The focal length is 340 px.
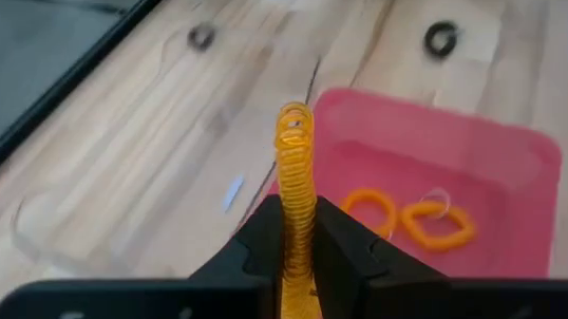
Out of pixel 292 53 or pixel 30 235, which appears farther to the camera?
pixel 292 53

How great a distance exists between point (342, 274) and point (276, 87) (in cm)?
39.4

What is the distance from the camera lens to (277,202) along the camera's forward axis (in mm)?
99

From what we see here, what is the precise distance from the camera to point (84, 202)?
38.4 cm

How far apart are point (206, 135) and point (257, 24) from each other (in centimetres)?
21.8

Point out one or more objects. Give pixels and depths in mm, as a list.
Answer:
- coil [295,130]: 101 mm

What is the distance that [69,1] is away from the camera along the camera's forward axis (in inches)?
102.31

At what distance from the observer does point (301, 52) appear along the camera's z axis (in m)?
0.478

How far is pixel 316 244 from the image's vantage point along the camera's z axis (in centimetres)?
9.0

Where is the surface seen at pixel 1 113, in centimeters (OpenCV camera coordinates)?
(-171.5, -27.9, 195.9)

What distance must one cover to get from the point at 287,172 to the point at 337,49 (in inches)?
16.32

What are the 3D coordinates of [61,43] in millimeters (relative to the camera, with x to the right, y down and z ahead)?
(-1558, -811, 2282)

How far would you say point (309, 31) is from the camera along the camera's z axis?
50.2cm

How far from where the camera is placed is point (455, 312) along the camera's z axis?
38 mm

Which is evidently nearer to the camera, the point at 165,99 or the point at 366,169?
the point at 366,169

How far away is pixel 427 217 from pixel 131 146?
0.348 m

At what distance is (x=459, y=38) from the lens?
0.458m

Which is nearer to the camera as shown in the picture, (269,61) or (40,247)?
(40,247)
